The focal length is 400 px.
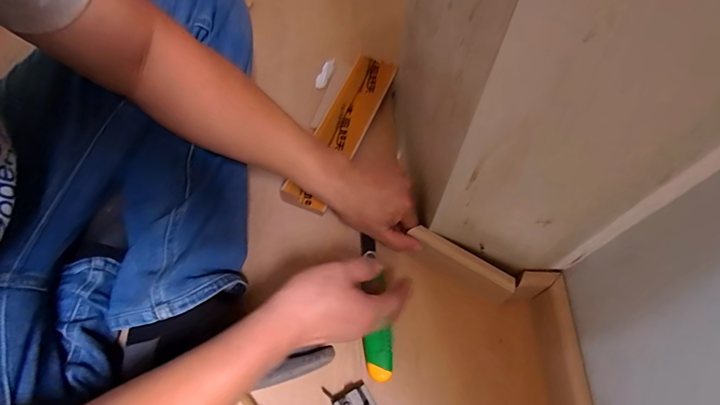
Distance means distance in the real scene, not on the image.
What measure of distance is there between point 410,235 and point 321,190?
125 mm

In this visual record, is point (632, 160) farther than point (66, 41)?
No

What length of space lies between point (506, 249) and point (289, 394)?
311mm

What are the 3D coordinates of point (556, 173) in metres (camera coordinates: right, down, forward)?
(0.158, -0.024, 0.325)

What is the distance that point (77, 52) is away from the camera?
359 millimetres

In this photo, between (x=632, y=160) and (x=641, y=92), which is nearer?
(x=641, y=92)

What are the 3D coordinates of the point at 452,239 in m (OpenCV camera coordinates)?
(0.112, 0.045, 0.493)

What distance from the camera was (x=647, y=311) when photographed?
1.802 ft

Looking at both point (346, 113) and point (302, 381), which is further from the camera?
point (346, 113)

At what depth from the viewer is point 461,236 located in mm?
482

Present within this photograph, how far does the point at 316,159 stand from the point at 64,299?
1.110ft

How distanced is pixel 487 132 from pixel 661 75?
12.3 centimetres

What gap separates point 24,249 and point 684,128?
546 millimetres

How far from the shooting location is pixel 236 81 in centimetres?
43.7

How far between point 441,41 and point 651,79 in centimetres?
18.7

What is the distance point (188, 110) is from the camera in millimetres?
421

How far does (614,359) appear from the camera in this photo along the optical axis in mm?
566

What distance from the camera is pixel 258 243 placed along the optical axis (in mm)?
584

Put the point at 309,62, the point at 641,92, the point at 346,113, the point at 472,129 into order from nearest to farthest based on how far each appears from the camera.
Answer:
1. the point at 641,92
2. the point at 472,129
3. the point at 346,113
4. the point at 309,62

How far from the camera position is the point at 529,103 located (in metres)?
0.291

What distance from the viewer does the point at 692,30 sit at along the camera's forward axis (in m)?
0.197

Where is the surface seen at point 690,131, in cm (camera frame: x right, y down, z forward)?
(20.1, -4.3, 24.6)

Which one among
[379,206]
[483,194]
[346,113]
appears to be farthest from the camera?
[346,113]
